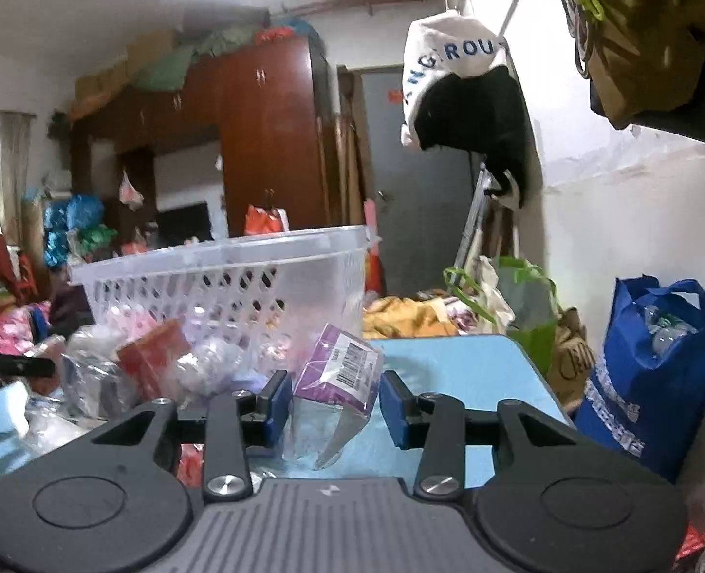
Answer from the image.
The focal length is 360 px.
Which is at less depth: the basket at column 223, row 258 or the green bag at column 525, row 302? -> The basket.
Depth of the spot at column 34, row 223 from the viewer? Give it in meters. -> 2.53 m.
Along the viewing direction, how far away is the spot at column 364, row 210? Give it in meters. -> 2.85 m.
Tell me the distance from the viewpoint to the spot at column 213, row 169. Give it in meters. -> 3.05 m.
